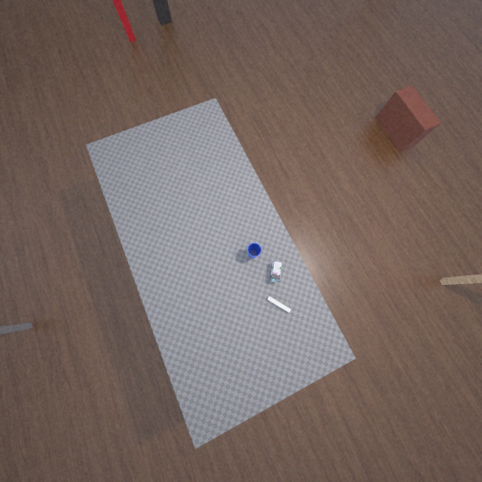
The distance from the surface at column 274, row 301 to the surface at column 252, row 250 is 21 centimeters.
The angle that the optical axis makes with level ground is 76°.
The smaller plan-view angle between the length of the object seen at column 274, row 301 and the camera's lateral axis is 31°.
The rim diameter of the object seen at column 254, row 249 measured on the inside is 5 centimeters.
